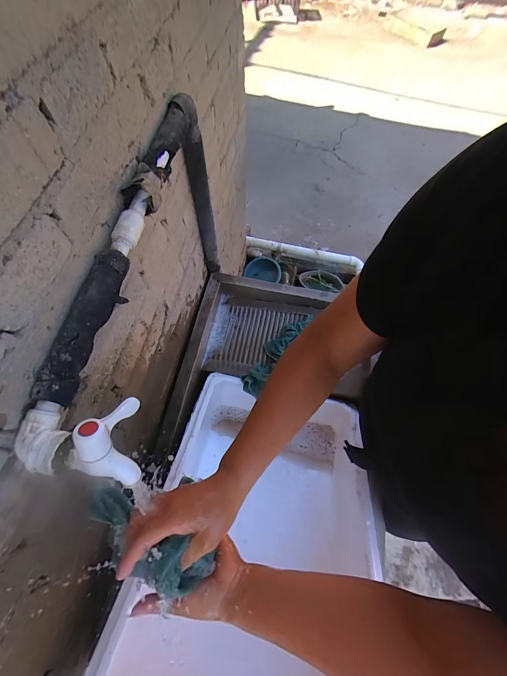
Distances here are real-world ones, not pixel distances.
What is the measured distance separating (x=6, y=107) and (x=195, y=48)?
45.1cm

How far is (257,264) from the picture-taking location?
1498 millimetres

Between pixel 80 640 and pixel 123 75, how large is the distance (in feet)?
2.718

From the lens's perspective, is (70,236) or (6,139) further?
(70,236)

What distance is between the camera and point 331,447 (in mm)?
761

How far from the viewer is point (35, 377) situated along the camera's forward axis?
282mm

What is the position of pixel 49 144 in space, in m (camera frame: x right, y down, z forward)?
(-0.185, -0.175, 0.253)

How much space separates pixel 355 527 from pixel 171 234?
2.583 feet

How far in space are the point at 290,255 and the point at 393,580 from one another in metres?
1.464

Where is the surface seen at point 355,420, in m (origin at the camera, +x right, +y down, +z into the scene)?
(0.255, 0.206, 0.695)

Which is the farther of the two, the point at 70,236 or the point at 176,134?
the point at 176,134

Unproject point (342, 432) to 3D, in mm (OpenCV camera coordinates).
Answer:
(235, 248, 736)

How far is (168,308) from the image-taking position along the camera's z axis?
1.952ft

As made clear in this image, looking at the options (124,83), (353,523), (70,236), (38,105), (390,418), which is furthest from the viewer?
(353,523)

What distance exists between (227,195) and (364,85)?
1.726m

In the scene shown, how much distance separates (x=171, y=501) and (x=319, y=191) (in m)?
1.834

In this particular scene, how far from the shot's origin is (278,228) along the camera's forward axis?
164.0 centimetres

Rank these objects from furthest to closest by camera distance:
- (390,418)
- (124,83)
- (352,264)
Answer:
(352,264), (390,418), (124,83)

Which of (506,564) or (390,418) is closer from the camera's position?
(506,564)

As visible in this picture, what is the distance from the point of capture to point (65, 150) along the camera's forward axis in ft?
0.885

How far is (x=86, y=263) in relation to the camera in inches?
12.73

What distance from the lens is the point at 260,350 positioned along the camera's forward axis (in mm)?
804

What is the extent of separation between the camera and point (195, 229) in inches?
26.25
